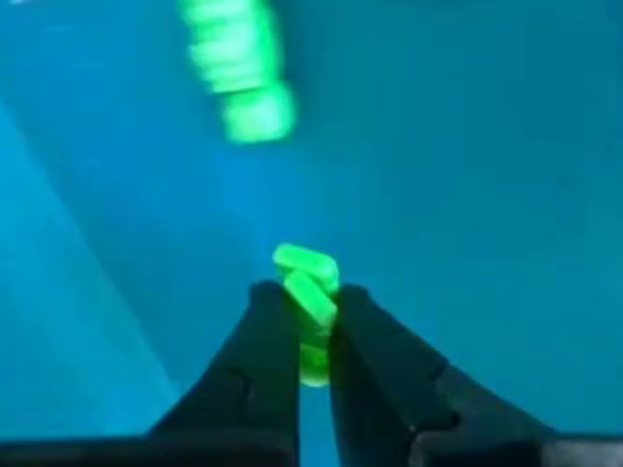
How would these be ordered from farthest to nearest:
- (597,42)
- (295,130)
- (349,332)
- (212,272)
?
(212,272) → (295,130) → (597,42) → (349,332)

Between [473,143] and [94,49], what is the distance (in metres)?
0.087

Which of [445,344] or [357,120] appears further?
[445,344]

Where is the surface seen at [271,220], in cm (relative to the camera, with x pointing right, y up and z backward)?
(-1.0, 0.3, -14.4)

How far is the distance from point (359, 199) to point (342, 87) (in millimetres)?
25

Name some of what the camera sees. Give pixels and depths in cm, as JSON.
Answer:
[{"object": "green trinket", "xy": [306, 287], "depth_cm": 9.7}]

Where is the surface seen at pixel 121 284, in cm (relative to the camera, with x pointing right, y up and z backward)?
(-5.4, -1.4, -17.0)

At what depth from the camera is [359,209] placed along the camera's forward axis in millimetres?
136

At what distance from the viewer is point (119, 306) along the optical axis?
17.2 centimetres

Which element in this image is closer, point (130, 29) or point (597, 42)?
point (597, 42)

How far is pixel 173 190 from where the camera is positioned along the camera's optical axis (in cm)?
14.9

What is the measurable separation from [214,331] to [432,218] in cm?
7.0

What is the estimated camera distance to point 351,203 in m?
0.136

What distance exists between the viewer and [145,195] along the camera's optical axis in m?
0.152

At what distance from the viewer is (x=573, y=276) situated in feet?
0.422

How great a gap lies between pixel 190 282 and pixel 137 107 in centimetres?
4.8

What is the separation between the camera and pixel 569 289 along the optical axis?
13.0 centimetres

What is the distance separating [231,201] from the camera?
14.6cm
